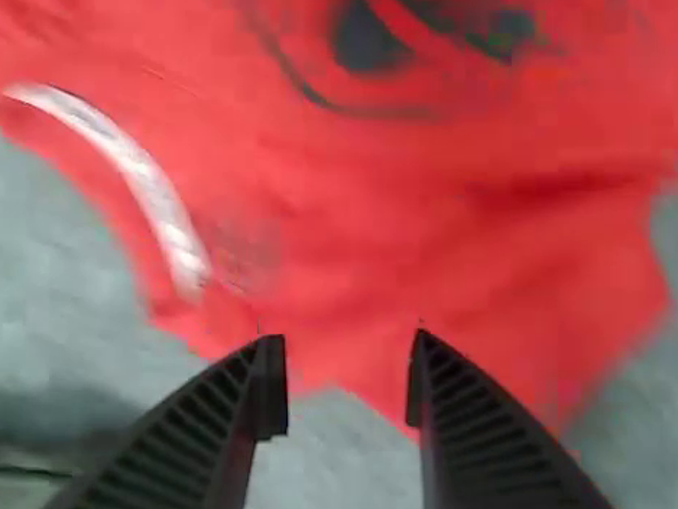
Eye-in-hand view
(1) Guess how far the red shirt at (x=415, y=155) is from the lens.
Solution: 9.6 inches
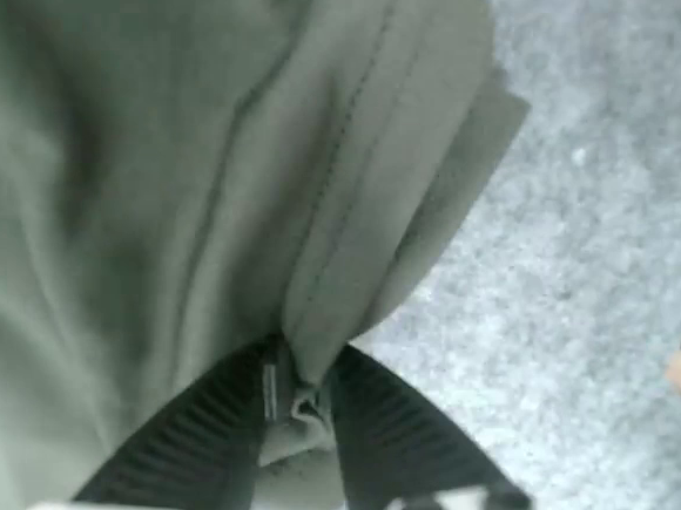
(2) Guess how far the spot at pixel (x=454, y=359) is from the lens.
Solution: 5.3 inches
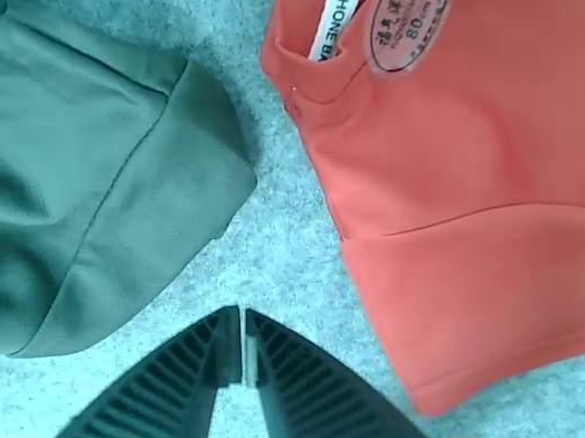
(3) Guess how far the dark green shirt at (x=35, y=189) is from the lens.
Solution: 6.3 inches
